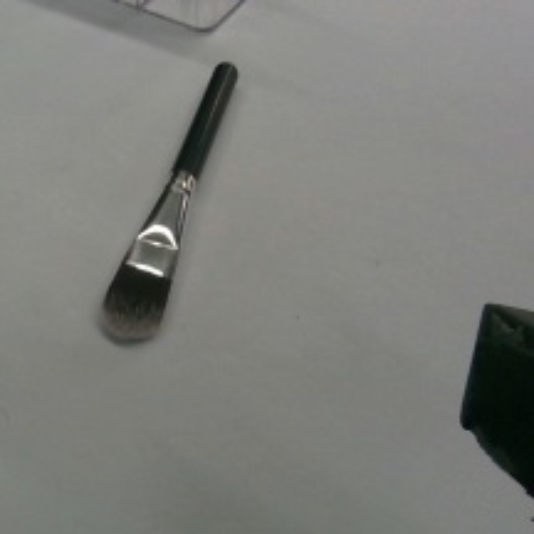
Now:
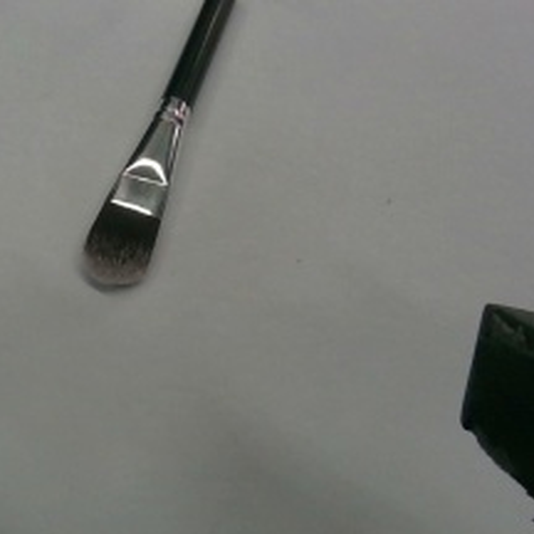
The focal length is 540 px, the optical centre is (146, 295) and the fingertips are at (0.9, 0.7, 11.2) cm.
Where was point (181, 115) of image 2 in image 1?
[188, 187]
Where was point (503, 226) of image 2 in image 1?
[484, 286]
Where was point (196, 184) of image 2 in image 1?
[203, 248]
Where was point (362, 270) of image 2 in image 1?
[356, 326]
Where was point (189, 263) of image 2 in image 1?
[198, 319]
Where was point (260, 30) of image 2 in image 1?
[258, 113]
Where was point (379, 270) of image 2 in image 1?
[372, 326]
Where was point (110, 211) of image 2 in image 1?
[125, 272]
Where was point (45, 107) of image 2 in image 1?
[65, 178]
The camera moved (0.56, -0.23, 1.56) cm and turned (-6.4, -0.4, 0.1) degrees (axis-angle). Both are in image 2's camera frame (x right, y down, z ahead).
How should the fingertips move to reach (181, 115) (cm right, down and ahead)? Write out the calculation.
Match in image 1: (188, 187)
Lens distortion: small, but there's too little parallax to triangulate reliably
Depth ≈ 19.1 cm
Right of the camera = (x − centre x) × depth / focal length = (181 − 146) × 19.1 / 540 = 1.2 cm
Down from the camera = (y − centre y) × depth / focal length = (115 − 295) × 19.1 / 540 = -6.4 cm
From the fingertips = (right, down, depth) − fingertips = (1.2, -6.4, 19.1) − (0.9, 0.7, 11.2) = (0.3, -7.1, 7.9) cm
Between the fingers? no
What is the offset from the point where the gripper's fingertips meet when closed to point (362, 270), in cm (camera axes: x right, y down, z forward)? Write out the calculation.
Match in image 1: (356, 326)
Lens distortion: small
Without the rotation = (356, 326) rotated by (6.4, 0.4, -0.1) degrees = (360, 265)
Shift in y = 265 − 270 = -5 px, too small to triangulate
Depth ≈ 16.6 cm
Right of the camera = (x − centre x) × depth / focal length = (362 − 146) × 16.6 / 540 = 6.6 cm
Down from the camera = (y − centre y) × depth / focal length = (270 − 295) × 16.6 / 540 = -0.8 cm
From the fingertips = (right, down, depth) − fingertips = (6.6, -0.8, 16.6) − (0.9, 0.7, 11.2) = (5.7, -1.5, 5.4) cm
Between the fingers? no
